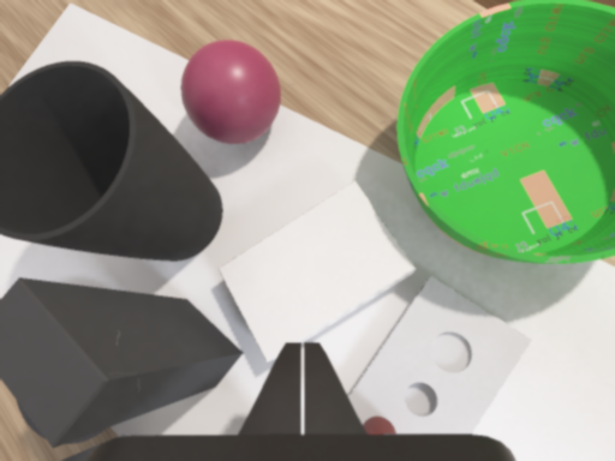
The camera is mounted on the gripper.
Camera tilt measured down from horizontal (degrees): 73
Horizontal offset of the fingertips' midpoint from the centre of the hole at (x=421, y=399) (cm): 5.2
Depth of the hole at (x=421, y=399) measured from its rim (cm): 0.7
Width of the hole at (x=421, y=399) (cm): 1.6
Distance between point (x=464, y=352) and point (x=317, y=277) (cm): 8.1
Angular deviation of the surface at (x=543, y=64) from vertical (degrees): 12
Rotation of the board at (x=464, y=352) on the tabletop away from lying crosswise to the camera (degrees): 54
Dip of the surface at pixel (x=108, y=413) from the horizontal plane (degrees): 90
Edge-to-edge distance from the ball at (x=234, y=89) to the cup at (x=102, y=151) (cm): 1.5
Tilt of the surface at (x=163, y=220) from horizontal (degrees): 86
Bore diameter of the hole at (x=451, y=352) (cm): 1.9
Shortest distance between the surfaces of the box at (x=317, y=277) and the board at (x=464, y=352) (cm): 0.8
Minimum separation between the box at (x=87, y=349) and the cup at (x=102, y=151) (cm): 1.6
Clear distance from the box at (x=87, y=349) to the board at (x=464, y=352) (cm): 5.9
